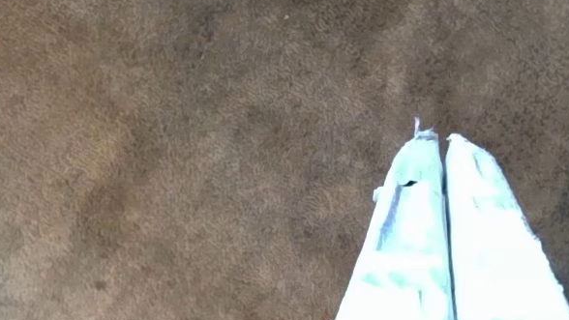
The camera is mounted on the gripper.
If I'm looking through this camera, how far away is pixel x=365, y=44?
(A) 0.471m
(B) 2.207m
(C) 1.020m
(A)

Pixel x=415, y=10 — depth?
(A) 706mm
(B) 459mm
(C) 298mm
(B)

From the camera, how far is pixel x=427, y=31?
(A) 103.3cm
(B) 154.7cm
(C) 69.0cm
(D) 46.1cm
(D)

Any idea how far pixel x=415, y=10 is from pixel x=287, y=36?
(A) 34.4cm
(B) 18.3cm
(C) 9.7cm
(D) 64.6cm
(C)

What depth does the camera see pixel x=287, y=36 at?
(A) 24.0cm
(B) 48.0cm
(B)

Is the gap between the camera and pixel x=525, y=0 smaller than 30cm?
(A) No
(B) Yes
(A)

